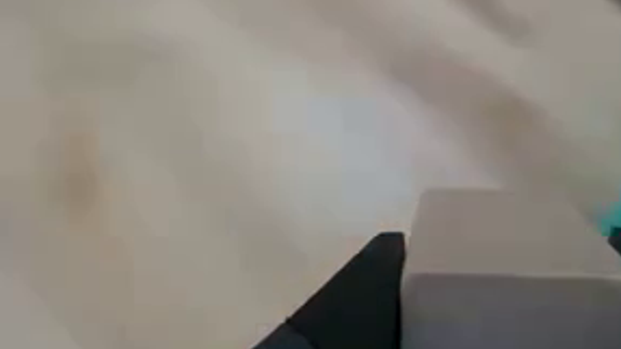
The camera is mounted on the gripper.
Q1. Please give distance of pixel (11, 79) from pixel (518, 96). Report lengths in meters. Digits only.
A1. 0.209

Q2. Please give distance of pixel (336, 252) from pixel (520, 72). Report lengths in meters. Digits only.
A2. 0.104

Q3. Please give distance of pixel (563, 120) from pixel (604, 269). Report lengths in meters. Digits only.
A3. 0.210

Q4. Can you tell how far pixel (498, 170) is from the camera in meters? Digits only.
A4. 0.273

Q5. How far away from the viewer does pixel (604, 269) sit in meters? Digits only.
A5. 0.076

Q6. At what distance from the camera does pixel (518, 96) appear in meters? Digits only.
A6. 0.275

